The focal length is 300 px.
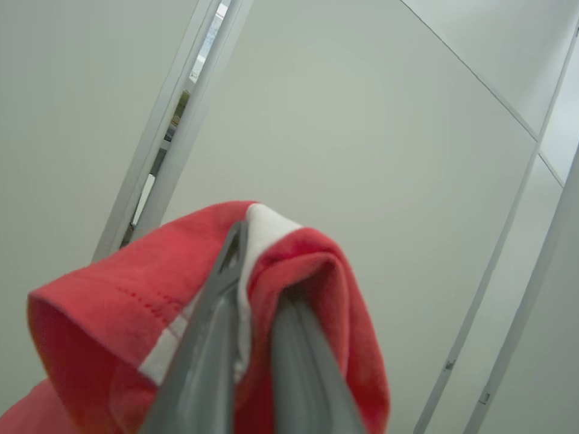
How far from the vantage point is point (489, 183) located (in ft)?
3.354

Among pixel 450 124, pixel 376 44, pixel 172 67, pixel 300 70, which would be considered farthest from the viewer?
pixel 450 124

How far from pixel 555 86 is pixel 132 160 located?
1.351 meters

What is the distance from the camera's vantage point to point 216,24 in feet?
1.501

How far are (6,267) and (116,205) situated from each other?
17.3 cm

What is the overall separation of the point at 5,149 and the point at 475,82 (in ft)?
3.459

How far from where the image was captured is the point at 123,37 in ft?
1.286

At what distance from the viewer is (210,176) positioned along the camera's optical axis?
511 millimetres

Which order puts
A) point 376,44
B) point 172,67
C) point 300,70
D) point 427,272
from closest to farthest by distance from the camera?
point 172,67, point 300,70, point 376,44, point 427,272

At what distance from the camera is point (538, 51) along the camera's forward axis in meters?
0.974

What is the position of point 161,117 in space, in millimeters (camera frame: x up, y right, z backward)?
(159, -204, -449)

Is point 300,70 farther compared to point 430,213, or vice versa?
point 430,213

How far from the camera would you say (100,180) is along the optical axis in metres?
0.416

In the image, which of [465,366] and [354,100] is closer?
[354,100]

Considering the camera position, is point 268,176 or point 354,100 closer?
point 268,176

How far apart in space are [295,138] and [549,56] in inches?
39.82

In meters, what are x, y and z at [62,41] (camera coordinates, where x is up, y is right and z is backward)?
(0.236, -0.303, -0.352)

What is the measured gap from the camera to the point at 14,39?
32.3 centimetres

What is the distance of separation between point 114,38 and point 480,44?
2.891 feet

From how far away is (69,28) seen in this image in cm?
35.3

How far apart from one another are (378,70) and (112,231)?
24.46 inches

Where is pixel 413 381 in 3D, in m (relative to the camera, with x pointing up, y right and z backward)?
(-0.507, 0.380, -0.942)

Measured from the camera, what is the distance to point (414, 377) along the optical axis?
0.946m
